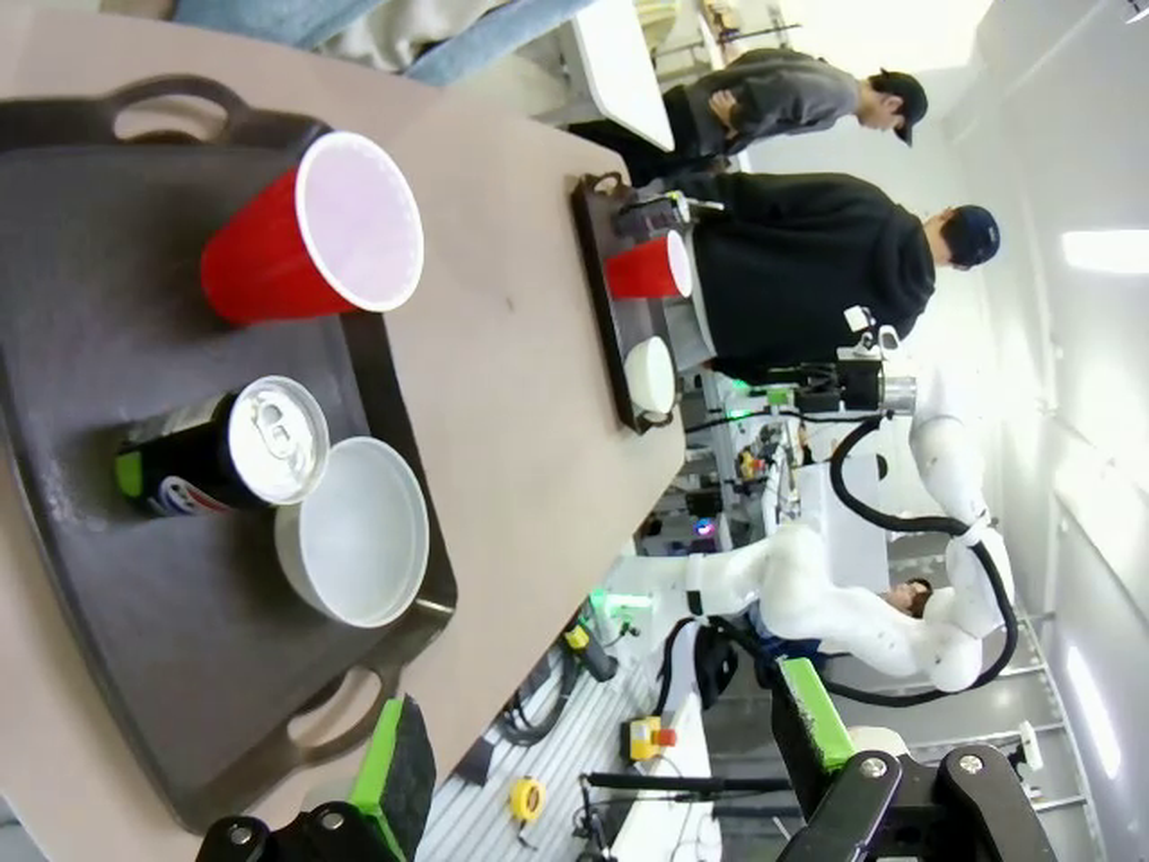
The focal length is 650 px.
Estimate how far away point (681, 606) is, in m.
1.062
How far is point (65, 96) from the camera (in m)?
0.245
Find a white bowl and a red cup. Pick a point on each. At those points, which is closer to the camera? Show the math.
White bowl: pixel (352, 546), depth ≈ 41.0 cm
Red cup: pixel (652, 270), depth ≈ 90.8 cm
Comparison: 41.0 < 90.8
Answer: white bowl
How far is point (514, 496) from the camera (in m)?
0.655
